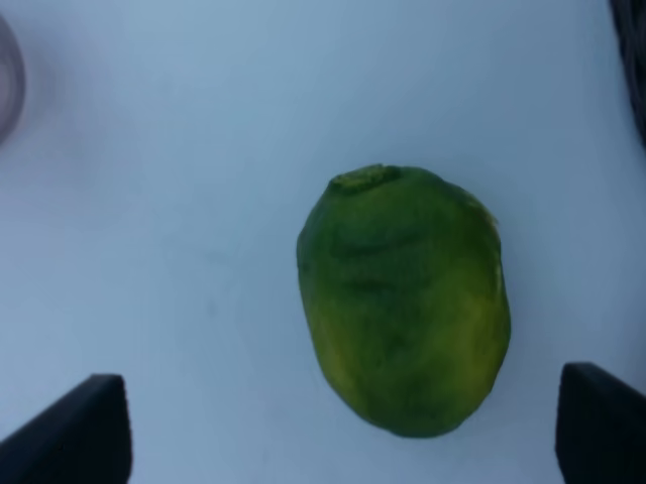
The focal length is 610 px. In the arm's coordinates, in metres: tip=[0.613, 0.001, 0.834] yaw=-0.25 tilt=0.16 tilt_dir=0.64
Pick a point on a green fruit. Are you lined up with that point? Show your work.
Green fruit: pixel (403, 303)
Spot straight below the gripper: (310, 272)
Error right in the picture ≈ 0.028 m
Error up in the picture ≈ -0.007 m
Picture right, in the arm's axes = (cos(yaw), sin(yaw)) = (cos(-0.25), sin(-0.25)) = (0.969, -0.247)
Picture up, in the arm's axes = (-sin(yaw), cos(yaw)) = (0.247, 0.969)
Move = error right · picture right + error up · picture up = 0.028 · (0.969, -0.247) + (-0.007) · (0.247, 0.969) = (0.025, -0.014) m
New position = tip + move = (0.613, 0.001) + (0.025, -0.014) = (0.638, -0.013) m
Distance to move = √(0.025² + (-0.014)²) = 0.029 m
Lined up (within 0.02 m)? 0.029 ≥ 0.02, so no
